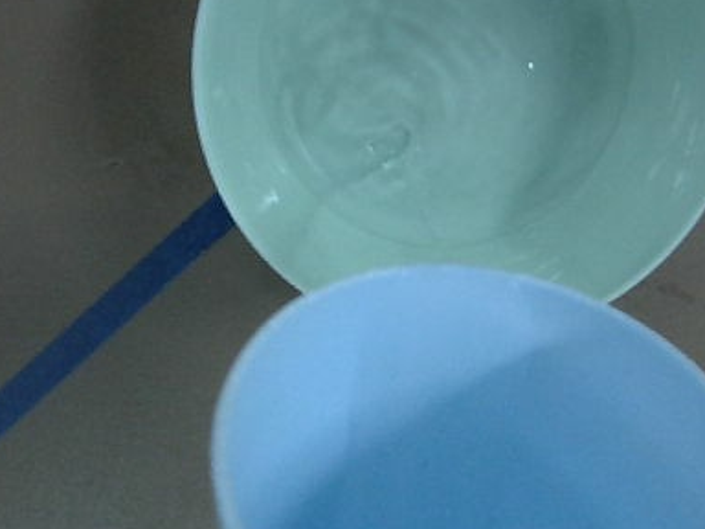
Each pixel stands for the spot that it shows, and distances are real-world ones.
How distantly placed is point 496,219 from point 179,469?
0.383 feet

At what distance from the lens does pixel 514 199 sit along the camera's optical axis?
0.741 feet

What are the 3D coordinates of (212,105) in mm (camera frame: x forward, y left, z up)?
(179, 30, 34)

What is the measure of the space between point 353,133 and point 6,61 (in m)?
0.091

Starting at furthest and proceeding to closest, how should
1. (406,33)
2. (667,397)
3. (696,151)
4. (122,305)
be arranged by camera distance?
(122,305) > (406,33) > (696,151) > (667,397)

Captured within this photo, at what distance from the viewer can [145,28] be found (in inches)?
8.43

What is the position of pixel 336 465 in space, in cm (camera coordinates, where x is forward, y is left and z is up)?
(15.4, 0.3, -3.6)

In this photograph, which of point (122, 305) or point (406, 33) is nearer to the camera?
point (406, 33)

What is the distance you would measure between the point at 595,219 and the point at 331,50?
79 mm

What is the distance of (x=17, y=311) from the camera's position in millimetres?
234

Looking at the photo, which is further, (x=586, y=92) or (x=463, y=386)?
(x=586, y=92)

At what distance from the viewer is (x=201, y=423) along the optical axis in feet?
0.809

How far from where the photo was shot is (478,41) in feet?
0.710

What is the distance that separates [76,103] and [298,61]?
59 millimetres

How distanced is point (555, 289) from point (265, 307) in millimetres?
113

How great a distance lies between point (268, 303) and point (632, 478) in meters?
0.121

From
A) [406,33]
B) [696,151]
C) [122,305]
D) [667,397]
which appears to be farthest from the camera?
[122,305]

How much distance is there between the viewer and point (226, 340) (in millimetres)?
239

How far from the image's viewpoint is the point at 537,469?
0.154 meters

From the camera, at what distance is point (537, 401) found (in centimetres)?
14.9

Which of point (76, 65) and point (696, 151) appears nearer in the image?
point (696, 151)

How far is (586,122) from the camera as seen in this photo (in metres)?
0.220

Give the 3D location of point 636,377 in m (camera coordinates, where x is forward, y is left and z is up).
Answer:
(0.138, -0.046, -0.018)
